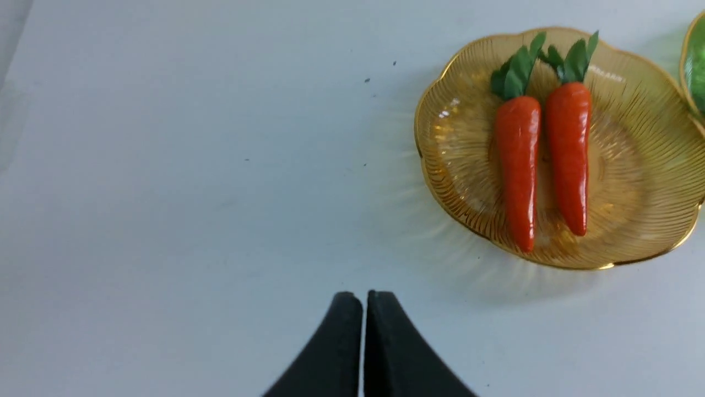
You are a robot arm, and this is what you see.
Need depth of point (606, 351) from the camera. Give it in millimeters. 396 millimeters
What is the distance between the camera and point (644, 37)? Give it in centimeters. 50.9 centimeters
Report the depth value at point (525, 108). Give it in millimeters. 417 millimeters
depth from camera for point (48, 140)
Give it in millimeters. 458 millimeters
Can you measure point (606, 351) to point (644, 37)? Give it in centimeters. 32.3 centimeters
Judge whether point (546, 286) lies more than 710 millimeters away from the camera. nope
